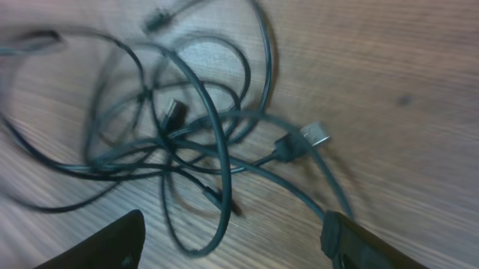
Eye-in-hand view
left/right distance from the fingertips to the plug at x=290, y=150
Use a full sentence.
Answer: I need to move sideways to line up with the plug at x=290, y=150, and the move is 3.1 centimetres right.
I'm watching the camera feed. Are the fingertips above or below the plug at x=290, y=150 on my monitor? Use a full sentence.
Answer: The fingertips appear below the plug at x=290, y=150 in the shot.
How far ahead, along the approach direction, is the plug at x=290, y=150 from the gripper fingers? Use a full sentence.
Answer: Along where the gripper points, the separation between its tips and the plug at x=290, y=150 is 5.4 centimetres.
